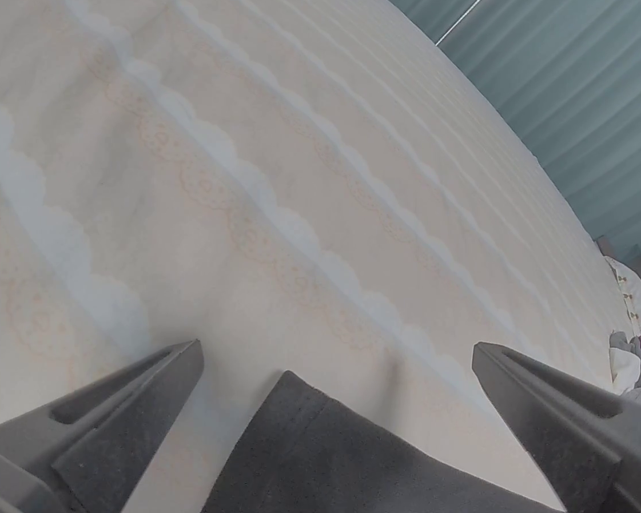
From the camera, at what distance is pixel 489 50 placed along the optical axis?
991mm

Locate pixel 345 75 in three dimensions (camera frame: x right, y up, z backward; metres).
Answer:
(0.022, 0.173, -0.251)

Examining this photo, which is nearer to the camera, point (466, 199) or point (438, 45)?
point (466, 199)

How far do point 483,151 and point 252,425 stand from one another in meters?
0.485

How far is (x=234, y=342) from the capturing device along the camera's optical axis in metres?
0.104

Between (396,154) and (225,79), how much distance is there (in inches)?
5.77

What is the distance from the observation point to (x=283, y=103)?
0.176 m

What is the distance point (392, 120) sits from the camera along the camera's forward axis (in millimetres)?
260

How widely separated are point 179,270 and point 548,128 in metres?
1.585

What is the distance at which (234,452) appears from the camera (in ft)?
0.284

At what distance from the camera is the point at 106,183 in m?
0.096

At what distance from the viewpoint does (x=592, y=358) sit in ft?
1.063

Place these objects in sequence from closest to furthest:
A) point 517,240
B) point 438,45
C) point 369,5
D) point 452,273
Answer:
point 452,273 → point 517,240 → point 369,5 → point 438,45

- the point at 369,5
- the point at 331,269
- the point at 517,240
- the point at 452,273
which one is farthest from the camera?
the point at 369,5

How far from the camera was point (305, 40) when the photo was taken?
243 mm

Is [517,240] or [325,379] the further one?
[517,240]

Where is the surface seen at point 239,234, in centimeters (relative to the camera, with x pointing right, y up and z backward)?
(-3.4, 0.9, -12.2)

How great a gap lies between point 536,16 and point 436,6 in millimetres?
458

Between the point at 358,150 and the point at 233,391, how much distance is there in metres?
0.170

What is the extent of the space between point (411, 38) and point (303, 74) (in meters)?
0.640

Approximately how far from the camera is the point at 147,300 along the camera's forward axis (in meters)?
0.092

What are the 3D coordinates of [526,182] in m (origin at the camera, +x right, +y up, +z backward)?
(0.442, 0.145, -0.536)

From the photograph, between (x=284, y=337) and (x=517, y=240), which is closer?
(x=284, y=337)
